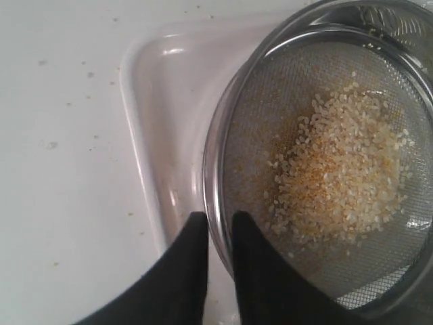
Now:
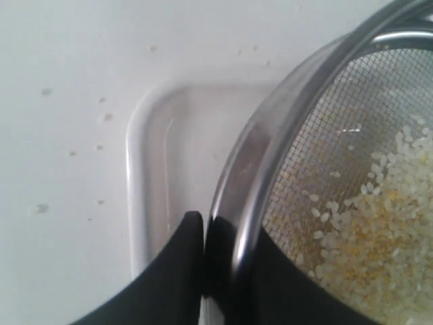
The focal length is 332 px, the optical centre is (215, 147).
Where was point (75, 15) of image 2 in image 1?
out of view
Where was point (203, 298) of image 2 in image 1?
moved
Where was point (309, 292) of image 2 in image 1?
on the gripper
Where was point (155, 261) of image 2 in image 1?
on the gripper
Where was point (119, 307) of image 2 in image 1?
on the gripper
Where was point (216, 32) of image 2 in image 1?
out of view
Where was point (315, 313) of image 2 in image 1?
on the gripper
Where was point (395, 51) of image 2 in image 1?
out of view
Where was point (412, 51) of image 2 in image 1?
out of view
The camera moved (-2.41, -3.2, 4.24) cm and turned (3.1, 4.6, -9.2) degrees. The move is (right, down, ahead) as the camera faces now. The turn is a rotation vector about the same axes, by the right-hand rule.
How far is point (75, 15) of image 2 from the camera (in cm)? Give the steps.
In image 1: out of view, so can't triangulate
Depth by eye ≈ 14.7 cm
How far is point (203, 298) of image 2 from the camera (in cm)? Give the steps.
In image 1: it moved, so can't triangulate
Depth by eye ≈ 10.0 cm
